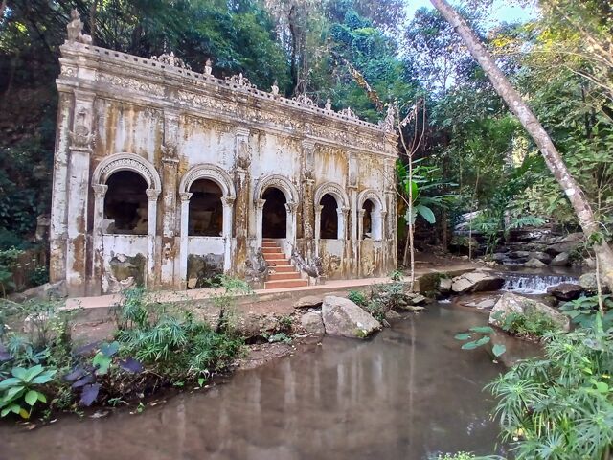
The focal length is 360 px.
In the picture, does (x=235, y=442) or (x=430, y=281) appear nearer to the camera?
(x=235, y=442)

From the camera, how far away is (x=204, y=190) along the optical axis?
38.8ft

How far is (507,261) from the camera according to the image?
1967 centimetres

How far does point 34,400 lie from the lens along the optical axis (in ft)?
13.3

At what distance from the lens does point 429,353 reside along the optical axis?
7.06 metres

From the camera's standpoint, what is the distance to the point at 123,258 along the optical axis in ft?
27.7

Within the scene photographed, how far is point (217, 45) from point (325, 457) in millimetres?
13396

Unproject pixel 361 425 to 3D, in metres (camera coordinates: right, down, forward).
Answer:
(0.66, 2.34, 4.28)

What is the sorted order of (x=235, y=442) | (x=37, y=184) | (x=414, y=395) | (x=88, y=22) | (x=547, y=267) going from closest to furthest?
1. (x=235, y=442)
2. (x=414, y=395)
3. (x=37, y=184)
4. (x=88, y=22)
5. (x=547, y=267)

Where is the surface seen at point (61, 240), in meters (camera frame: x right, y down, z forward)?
(-5.29, 0.22, 7.72)

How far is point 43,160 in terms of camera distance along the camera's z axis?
415 inches

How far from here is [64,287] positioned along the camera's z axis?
760 centimetres

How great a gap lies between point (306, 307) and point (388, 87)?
14102 millimetres

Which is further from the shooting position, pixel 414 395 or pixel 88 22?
pixel 88 22

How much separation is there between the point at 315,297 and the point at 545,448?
21.6 feet

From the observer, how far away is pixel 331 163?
40.5 feet

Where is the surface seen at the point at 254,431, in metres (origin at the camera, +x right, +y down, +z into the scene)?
(-0.60, 2.33, 4.13)

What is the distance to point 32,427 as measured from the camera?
402 cm

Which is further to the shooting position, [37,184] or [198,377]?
[37,184]

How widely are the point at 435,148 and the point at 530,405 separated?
18268 mm

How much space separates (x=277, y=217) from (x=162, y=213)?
5.48 metres

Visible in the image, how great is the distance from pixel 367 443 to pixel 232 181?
7679 mm

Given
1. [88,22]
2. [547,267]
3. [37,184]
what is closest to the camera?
[37,184]
